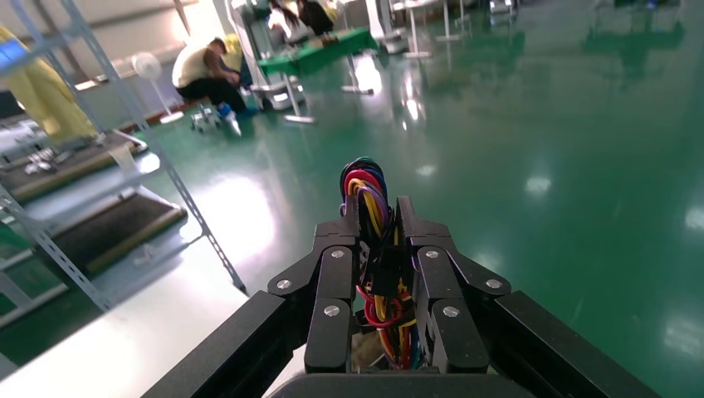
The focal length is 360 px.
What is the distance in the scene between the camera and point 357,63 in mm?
5658

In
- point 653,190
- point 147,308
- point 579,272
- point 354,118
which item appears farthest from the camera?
point 354,118

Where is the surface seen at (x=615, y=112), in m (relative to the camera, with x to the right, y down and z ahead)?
(1.766, -0.615, 2.430)

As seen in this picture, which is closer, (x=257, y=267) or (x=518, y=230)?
(x=518, y=230)

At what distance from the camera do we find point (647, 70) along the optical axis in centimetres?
287.4

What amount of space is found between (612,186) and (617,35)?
3.09 metres

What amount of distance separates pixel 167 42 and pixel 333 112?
398.0 centimetres

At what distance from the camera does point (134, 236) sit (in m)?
1.59

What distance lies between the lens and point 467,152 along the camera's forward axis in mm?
2510

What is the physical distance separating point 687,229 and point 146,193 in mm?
2609

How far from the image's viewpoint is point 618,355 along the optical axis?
3.856 ft

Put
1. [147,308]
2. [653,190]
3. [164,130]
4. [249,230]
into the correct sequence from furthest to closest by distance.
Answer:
[164,130]
[249,230]
[653,190]
[147,308]

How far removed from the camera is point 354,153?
2964 millimetres

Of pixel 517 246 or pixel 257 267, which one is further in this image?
pixel 257 267

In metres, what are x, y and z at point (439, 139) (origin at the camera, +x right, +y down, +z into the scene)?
(0.651, -0.487, 2.783)

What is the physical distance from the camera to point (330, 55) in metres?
3.73

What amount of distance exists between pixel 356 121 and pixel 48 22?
4644 millimetres

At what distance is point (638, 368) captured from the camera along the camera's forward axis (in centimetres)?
112.8

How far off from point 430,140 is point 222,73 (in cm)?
301.4

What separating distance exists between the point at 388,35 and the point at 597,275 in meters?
5.59

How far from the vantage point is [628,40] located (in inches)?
143.36

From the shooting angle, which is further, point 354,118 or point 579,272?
point 354,118

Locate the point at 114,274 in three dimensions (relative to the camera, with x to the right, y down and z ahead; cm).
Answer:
(-97.2, 29.1, 145.0)
